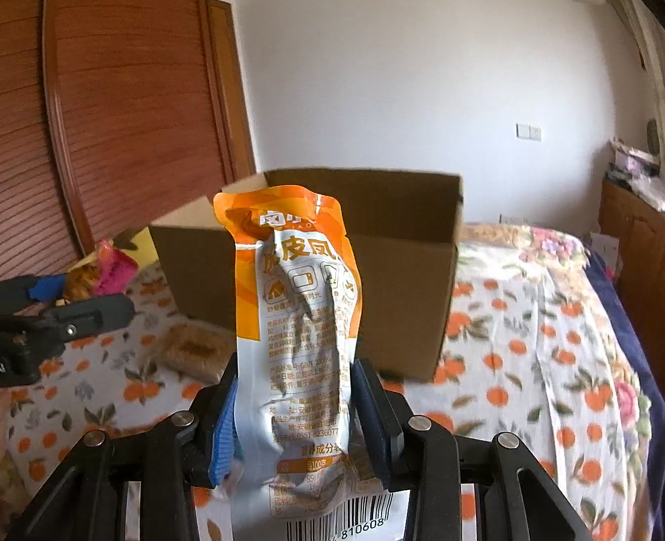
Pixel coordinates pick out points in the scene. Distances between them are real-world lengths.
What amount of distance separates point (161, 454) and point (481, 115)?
80.87 inches

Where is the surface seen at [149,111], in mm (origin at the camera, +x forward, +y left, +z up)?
(784, 592, 545)

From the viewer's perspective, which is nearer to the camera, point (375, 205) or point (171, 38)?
point (375, 205)

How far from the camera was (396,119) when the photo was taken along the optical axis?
1.780 metres

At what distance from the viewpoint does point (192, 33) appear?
2.784 feet

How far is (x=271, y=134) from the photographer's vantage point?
6.978 ft

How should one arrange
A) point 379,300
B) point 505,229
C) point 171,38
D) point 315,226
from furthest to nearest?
point 505,229 > point 171,38 > point 379,300 > point 315,226

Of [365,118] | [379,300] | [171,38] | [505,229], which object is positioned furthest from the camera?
[365,118]

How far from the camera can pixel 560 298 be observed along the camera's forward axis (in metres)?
0.311

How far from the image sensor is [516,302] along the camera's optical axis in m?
0.316

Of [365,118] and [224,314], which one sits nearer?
[224,314]

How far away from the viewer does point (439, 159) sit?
5.917 ft

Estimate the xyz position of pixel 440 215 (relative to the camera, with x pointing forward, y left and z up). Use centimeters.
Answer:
(38.6, -14.5, 7.3)

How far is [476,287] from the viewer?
1.155 ft

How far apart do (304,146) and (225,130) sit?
103.9 centimetres

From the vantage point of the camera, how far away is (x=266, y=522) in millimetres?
69

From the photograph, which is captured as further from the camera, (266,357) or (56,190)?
(56,190)

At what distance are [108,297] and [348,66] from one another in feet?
6.869

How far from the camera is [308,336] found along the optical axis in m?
0.102

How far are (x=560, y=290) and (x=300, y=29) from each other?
2199 millimetres

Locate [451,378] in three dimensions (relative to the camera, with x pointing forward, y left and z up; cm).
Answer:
(23.7, -10.4, -9.1)

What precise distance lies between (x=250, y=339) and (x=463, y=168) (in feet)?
6.580

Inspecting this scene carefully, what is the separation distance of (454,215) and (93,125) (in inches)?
36.75
